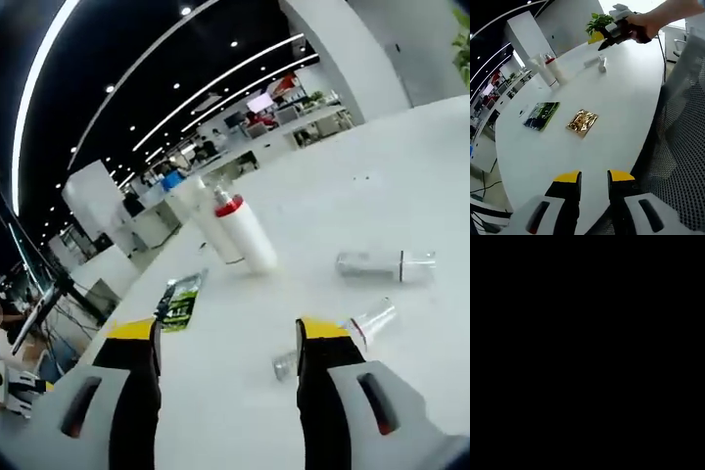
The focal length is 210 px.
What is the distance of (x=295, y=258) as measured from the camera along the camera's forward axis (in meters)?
0.319

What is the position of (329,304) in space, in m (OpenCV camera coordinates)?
(0.111, 0.081, 0.216)

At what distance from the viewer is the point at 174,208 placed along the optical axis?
3.087m

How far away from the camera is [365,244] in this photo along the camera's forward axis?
0.251m

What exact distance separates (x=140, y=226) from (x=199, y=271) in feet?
11.734

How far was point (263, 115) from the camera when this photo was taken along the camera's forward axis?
411.2cm

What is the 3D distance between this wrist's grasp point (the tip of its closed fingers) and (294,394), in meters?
0.113

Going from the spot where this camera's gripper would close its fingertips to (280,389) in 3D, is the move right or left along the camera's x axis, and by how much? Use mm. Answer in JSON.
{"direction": "right", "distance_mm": 40}

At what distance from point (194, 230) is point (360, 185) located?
0.566 meters

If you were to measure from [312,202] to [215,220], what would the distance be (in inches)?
9.56

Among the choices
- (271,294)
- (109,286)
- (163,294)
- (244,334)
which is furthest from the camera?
(109,286)

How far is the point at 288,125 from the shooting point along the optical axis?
2.492 metres

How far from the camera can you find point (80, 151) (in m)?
3.313

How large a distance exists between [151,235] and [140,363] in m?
3.908

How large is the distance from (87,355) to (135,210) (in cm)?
359.0

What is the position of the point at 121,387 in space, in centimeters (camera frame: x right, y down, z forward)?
(-3.6, 5.0, 4.6)

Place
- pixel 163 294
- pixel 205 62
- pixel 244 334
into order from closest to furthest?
1. pixel 244 334
2. pixel 163 294
3. pixel 205 62

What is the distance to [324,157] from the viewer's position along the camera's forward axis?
64.6 centimetres

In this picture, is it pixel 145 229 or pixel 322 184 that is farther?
pixel 145 229

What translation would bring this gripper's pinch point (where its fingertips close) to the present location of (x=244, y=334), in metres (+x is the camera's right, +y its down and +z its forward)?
(0.006, 0.077, 0.120)

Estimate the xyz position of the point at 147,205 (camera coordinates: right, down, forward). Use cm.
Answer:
(-152.4, -51.9, 335.8)

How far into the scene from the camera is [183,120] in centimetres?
487.0

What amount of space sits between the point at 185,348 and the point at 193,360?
0.112ft

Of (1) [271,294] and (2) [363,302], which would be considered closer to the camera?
(2) [363,302]

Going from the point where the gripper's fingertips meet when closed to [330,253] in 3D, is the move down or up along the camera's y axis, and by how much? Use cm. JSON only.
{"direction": "up", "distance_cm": 2.4}

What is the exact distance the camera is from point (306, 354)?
0.256 feet
